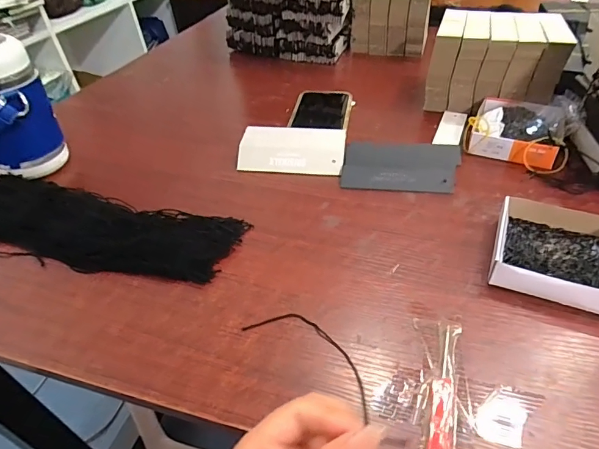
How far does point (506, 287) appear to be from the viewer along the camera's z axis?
0.335 m

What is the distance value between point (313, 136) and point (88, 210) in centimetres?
25.5

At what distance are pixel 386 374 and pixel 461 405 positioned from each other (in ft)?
0.176

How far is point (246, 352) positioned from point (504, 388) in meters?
0.186

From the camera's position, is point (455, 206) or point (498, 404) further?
point (455, 206)

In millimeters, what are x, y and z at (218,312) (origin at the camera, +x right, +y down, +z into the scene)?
(-66, 72, 346)

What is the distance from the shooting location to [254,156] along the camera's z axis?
0.500m

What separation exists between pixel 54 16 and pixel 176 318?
159.5cm

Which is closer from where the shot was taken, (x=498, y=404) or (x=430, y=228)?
(x=498, y=404)

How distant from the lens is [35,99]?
463mm

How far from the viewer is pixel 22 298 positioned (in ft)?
1.229

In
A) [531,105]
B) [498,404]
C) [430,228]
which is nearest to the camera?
[498,404]

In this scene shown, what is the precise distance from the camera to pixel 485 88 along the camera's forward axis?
21.58 inches

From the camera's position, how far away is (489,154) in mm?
489

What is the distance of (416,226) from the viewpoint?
40.9 cm

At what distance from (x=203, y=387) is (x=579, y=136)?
1.613ft

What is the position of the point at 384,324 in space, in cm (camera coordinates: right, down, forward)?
(6.8, 7.9, 32.4)

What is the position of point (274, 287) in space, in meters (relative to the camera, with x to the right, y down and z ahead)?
(-0.021, 0.055, 0.362)

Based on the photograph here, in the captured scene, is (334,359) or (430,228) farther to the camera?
(430,228)

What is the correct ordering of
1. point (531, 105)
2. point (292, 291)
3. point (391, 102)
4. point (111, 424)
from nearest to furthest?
point (292, 291) < point (531, 105) < point (391, 102) < point (111, 424)

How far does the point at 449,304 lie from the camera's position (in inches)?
13.12

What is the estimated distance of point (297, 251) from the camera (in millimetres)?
396

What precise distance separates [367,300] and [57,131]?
0.421 meters
